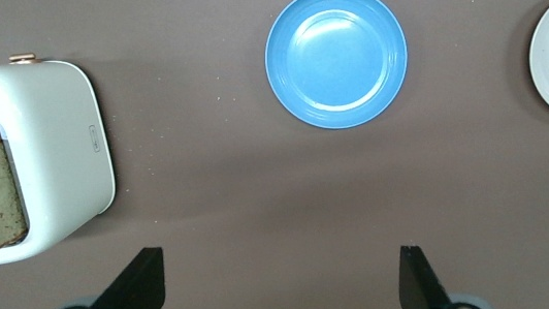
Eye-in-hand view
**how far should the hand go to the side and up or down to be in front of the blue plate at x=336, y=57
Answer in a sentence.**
The end effector points straight at the blue plate at x=336, y=57 after shifting 50 mm right and 92 mm up.

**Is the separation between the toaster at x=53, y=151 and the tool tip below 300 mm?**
no

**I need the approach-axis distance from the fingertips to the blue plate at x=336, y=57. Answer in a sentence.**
The forward offset of the blue plate at x=336, y=57 from the gripper's fingertips along the gripper's axis is 420 mm.

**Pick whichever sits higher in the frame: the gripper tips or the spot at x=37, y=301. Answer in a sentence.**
In the frame, the gripper tips appear higher than the spot at x=37, y=301.

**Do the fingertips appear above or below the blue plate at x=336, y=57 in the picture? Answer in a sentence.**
In the picture, the fingertips are below the blue plate at x=336, y=57.

